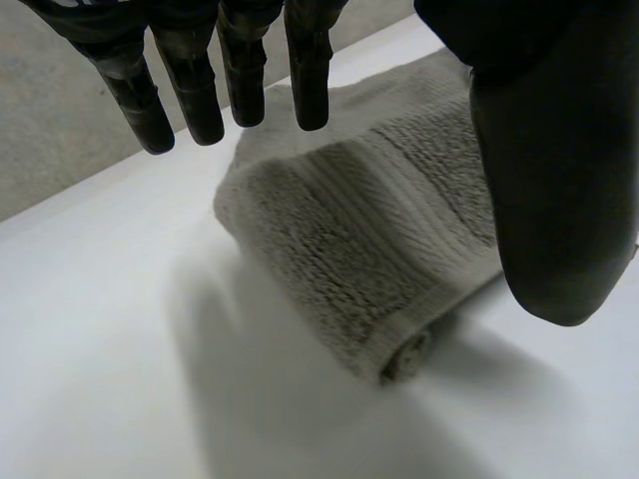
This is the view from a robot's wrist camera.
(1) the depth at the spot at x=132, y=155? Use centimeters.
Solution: around 63.8 centimeters
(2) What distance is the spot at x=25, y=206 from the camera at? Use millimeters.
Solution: around 592 millimeters
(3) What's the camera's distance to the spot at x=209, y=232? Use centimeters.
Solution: around 27.4 centimeters
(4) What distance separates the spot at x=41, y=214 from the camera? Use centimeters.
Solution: around 52.2 centimeters
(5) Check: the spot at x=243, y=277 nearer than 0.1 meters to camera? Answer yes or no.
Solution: no
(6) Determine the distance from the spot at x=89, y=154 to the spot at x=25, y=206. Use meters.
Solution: around 0.122 meters
